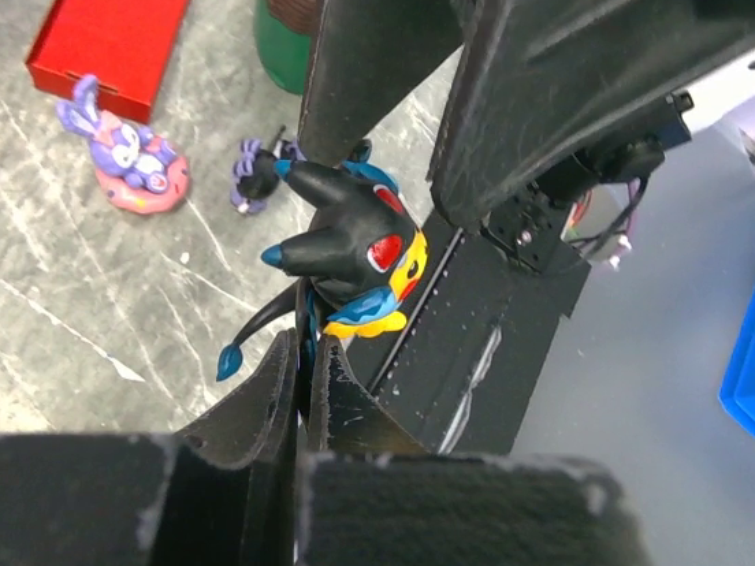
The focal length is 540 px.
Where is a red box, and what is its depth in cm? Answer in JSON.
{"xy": [112, 23], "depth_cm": 38.9}
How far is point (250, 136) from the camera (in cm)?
42.9
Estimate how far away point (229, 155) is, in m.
0.417
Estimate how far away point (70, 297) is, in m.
0.346
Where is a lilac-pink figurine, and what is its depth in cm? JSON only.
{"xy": [142, 175], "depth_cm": 35.8}
